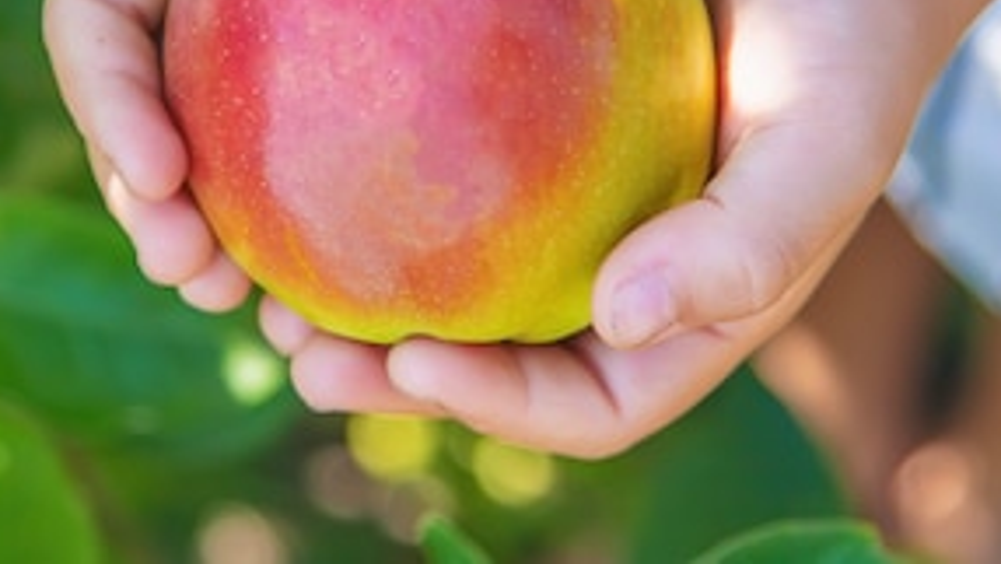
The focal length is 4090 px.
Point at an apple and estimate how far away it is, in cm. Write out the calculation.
Location: (442, 92)
Opposite edges: (169, 106), (708, 71)
Span in pixels = √((708 - 169)² + (106 - 71)²) = 540 px
True span ≈ 7.5 cm
Distance = focal length · true span / span in pixels = 4090 · 7.5 / 540 = 56.8 cm
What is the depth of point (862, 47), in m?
0.59
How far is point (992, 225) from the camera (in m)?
0.81
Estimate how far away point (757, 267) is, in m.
0.56
